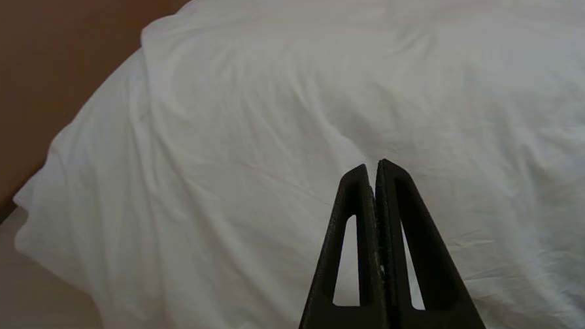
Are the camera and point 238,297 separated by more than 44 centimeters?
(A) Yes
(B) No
A
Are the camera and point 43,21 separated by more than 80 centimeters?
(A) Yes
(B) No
A
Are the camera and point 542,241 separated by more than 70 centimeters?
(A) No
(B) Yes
A
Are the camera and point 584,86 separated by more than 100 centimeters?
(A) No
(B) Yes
A
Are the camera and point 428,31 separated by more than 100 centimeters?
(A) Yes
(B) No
B
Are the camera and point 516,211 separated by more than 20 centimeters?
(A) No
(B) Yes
B
